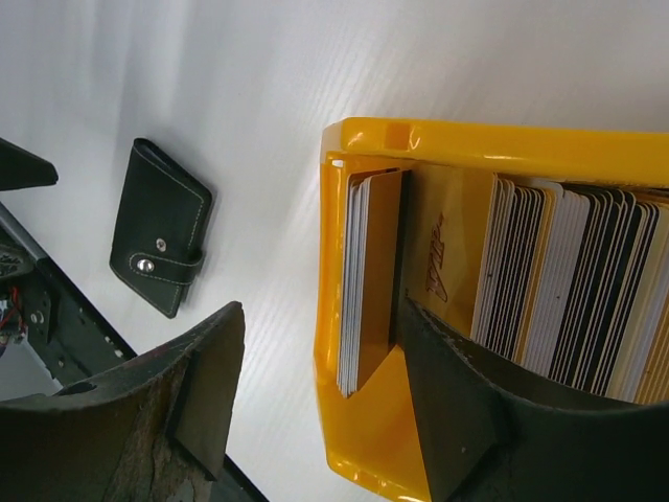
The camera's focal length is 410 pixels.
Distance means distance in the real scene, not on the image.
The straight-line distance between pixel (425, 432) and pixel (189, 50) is 24.3 centimetres.
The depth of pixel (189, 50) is 24.4 centimetres.
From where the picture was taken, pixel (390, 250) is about 16.5 centimetres away.
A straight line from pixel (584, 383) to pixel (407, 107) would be 12.9 centimetres long.
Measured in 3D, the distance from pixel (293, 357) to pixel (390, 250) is 11.9 centimetres.
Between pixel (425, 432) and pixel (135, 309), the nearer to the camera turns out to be pixel (425, 432).
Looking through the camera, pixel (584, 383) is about 13.3 centimetres away.
